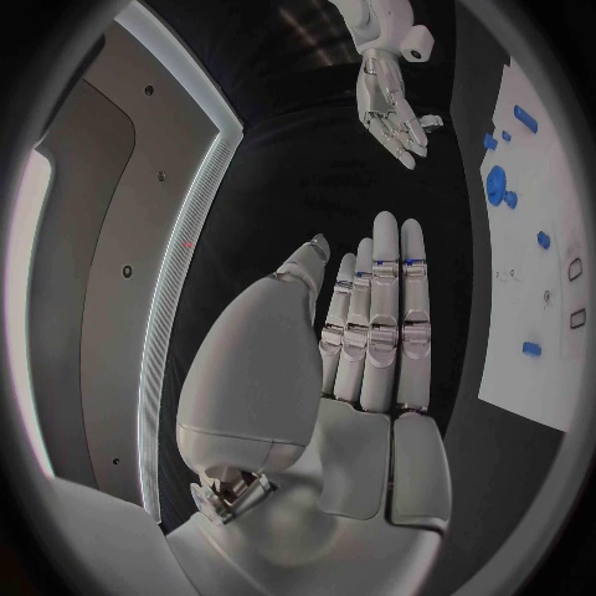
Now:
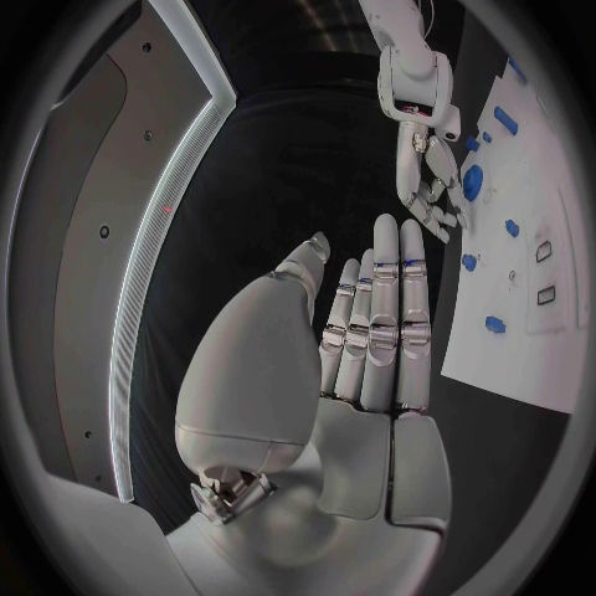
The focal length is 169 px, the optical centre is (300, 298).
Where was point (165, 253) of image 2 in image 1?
[188, 288]
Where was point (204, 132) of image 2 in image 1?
[215, 165]
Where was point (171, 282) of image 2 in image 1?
[195, 316]
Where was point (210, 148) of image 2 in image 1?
[223, 180]
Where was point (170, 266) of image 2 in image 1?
[193, 300]
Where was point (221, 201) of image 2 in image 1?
[239, 233]
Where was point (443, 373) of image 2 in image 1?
[480, 396]
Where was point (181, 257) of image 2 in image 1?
[204, 291]
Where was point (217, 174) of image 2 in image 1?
[233, 206]
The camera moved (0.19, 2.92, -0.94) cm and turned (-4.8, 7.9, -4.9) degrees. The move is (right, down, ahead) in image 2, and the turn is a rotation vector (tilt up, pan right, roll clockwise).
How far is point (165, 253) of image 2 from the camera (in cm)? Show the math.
Match in image 1: (188, 288)
Lens distortion: too large to triangulate
Estimated depth ≈ 91.7 cm
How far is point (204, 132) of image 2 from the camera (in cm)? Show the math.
Match in image 1: (215, 165)
Lens distortion: too large to triangulate
Estimated depth ≈ 98.7 cm
